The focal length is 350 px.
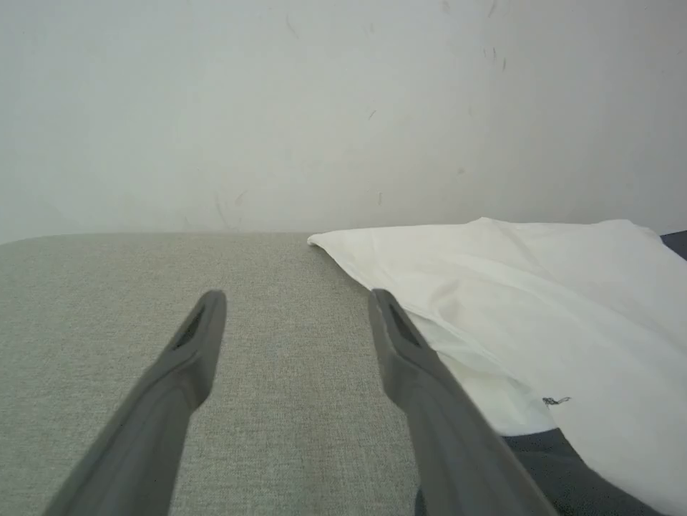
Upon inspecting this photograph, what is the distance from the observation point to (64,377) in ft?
0.675

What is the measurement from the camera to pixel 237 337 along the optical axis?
24.5 cm

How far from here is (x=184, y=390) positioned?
72mm

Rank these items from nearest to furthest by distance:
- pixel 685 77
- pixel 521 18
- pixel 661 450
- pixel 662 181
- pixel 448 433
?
pixel 448 433 < pixel 661 450 < pixel 521 18 < pixel 685 77 < pixel 662 181

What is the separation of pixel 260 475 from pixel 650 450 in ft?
0.672

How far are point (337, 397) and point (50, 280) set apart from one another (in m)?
0.292

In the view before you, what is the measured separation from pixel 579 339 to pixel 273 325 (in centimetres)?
21.6

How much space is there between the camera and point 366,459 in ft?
0.589

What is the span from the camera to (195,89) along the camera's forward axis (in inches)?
17.82

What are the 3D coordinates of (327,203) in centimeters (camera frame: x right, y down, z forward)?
(-2.8, -8.8, 56.9)

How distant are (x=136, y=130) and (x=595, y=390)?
57.0 cm

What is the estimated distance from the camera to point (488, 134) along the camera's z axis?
1.794 feet

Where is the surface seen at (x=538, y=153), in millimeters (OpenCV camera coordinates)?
(304, -165, 574)

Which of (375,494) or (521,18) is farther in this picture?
(521,18)

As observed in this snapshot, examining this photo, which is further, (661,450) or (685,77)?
(685,77)

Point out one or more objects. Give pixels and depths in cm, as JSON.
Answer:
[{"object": "pale wall", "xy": [283, 107], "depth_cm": 48.3}, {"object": "white cloth", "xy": [569, 302], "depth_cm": 29.4}]

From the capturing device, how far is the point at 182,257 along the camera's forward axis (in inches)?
13.53

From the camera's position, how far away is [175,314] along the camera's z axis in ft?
0.868
